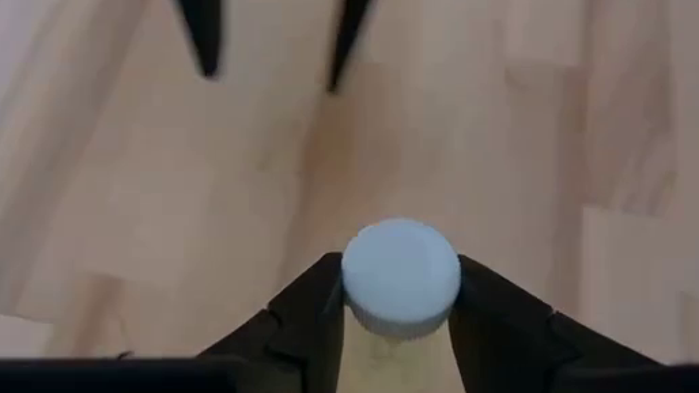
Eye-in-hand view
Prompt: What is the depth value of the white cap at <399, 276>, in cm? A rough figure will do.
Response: 10

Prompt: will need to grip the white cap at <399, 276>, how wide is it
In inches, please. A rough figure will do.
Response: 1

